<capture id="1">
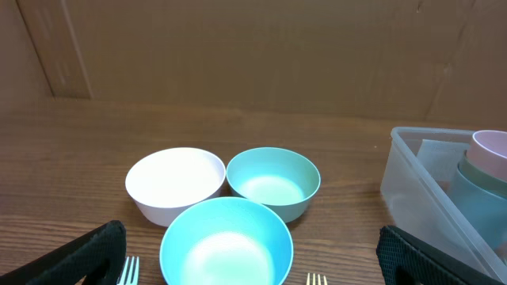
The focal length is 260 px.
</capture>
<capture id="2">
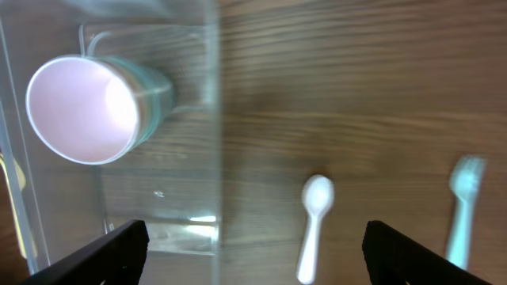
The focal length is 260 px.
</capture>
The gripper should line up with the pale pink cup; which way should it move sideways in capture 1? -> right
